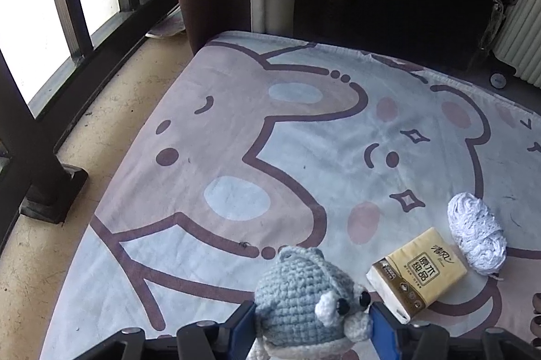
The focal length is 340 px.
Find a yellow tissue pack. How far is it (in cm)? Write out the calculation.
Pixel: (411, 276)
Edges: (396, 249), (436, 299)
Size in the image = sqrt((436 - 396)^2 + (299 - 249)^2) = 64 px
Actual size ≈ 5.3 cm
Depth = focal length * actual size / size in the image = 340 * 5.3 / 64 = 28.2 cm
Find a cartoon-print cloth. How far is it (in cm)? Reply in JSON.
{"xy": [274, 143], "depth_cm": 35.2}
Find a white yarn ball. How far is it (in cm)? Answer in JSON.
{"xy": [478, 233], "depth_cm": 28.7}
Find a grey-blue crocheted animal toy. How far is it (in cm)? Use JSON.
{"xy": [310, 307], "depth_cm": 13.3}
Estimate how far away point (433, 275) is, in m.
0.27
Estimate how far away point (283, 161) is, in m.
0.34
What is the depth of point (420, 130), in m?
0.40
